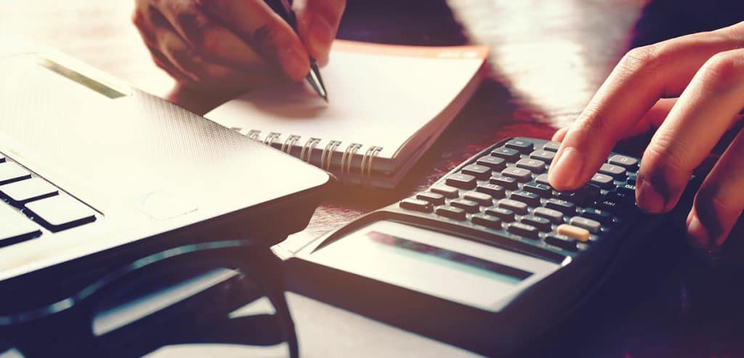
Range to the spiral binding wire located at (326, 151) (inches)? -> 15.4
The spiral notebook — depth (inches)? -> 17.0
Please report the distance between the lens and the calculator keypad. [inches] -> 13.4
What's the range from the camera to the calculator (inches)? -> 12.3
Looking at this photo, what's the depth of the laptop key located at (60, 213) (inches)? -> 11.5
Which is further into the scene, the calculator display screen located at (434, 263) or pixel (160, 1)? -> pixel (160, 1)
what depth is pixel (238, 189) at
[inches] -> 12.3
